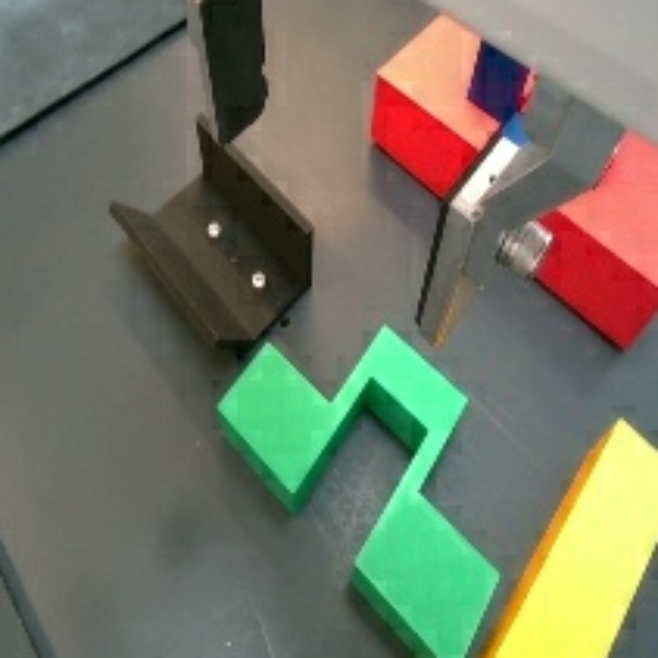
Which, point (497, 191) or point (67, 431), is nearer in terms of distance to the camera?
point (497, 191)

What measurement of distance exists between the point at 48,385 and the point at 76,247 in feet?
0.291

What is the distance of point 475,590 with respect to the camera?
0.250m

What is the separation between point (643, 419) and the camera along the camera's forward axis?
327mm

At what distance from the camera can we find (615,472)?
27.2cm

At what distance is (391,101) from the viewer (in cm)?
38.3

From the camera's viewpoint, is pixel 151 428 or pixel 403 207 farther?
pixel 403 207

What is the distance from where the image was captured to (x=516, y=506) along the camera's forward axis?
0.982 ft

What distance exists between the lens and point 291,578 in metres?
0.275

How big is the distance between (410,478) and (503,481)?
0.072 metres

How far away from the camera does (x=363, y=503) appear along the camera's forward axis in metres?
0.295

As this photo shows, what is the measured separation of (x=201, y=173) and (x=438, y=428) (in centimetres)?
24.9

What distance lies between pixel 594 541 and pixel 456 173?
20.9cm

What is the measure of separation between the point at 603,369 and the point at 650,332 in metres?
0.048

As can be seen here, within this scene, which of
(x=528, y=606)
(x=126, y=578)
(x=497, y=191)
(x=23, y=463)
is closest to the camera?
(x=497, y=191)

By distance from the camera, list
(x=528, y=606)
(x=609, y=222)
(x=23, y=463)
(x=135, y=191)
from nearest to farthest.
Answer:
(x=528, y=606), (x=23, y=463), (x=609, y=222), (x=135, y=191)

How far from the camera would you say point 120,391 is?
12.39 inches

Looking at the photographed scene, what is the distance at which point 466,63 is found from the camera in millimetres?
388

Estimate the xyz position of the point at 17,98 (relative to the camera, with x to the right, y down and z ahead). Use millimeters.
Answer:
(-274, -152, 404)

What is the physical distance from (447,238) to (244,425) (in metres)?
0.187

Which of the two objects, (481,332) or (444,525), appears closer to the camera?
(444,525)

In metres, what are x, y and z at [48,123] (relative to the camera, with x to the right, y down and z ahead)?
(-0.252, -0.139, 0.416)

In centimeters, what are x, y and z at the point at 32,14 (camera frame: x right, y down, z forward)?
(-26.2, -20.9, 40.6)
